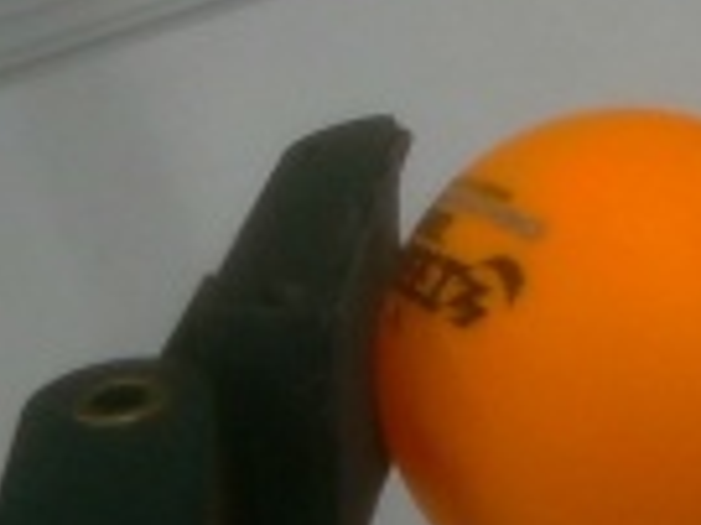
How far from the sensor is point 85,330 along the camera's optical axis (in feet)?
0.699

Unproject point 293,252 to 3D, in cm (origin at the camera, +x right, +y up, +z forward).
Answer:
(-0.4, 0.1, 8.0)

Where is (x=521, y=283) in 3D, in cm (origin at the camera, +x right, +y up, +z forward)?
(1.2, -0.1, 7.8)

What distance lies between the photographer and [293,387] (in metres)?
0.073

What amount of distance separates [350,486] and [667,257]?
0.026m

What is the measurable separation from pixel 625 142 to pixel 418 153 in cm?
14.5

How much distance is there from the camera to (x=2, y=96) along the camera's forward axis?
244 mm

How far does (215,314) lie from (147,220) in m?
0.152

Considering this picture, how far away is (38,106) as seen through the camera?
24.1cm

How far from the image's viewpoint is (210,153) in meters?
0.231

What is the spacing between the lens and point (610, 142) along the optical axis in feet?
0.268

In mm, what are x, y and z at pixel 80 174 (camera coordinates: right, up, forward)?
(-52, 18, 231)

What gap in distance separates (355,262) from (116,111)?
0.169 m

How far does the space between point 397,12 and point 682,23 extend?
0.063 m

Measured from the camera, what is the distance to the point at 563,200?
0.079 metres

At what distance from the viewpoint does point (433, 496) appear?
83mm

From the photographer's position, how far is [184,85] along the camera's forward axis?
0.790ft

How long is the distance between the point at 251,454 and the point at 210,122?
0.550 ft
